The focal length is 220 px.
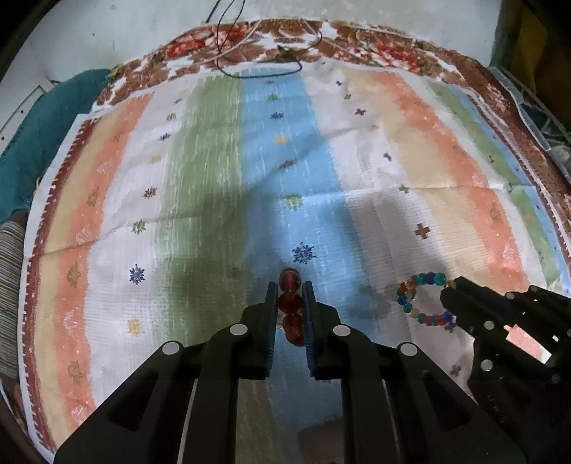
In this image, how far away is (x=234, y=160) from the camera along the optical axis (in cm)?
26.9

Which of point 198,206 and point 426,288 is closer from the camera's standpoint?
point 426,288

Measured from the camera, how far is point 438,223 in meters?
0.227

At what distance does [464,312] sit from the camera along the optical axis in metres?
0.097

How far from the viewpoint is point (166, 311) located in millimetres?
184

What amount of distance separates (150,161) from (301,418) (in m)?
0.377

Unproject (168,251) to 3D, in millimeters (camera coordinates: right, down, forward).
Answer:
(-131, 17, 211)

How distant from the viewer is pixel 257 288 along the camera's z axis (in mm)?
200

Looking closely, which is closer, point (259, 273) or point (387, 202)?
point (259, 273)

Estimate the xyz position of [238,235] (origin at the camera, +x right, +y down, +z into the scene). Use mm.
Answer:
(-52, 0, 223)

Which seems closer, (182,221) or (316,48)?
(182,221)

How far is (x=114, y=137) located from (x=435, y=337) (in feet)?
1.996

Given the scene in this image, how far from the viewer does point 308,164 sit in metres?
0.260

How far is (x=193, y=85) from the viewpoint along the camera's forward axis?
0.371m

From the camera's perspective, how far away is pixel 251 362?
0.065m

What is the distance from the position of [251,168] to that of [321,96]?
0.214 metres

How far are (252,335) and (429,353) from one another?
199mm
